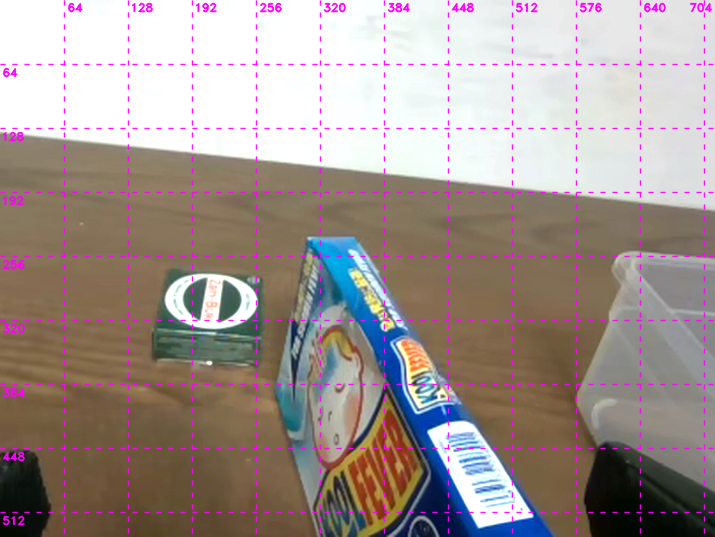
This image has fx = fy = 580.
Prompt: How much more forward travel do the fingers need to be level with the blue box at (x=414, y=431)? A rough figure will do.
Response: It's 7 cm.

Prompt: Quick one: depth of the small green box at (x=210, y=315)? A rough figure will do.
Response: The small green box at (x=210, y=315) sits about 34 cm away.

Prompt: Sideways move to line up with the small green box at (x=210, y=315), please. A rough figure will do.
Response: It comes to 5 cm left.

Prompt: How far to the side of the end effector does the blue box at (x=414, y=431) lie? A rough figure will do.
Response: 4 cm right, more or less.

